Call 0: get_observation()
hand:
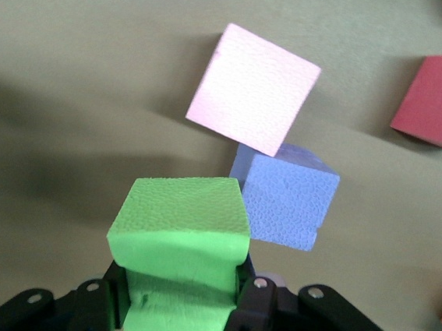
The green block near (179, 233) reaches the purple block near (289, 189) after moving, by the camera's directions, 57 millimetres right, 12 millimetres up and 43 millimetres forward.
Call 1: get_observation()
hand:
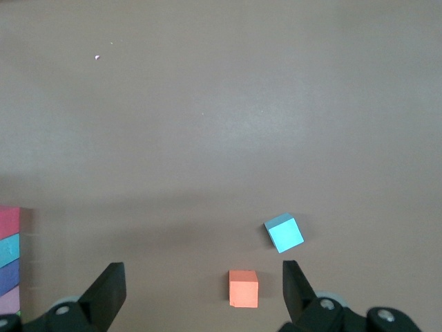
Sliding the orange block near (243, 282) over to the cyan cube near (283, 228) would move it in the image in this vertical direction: up.
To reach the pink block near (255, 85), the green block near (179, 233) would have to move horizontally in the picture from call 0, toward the right.
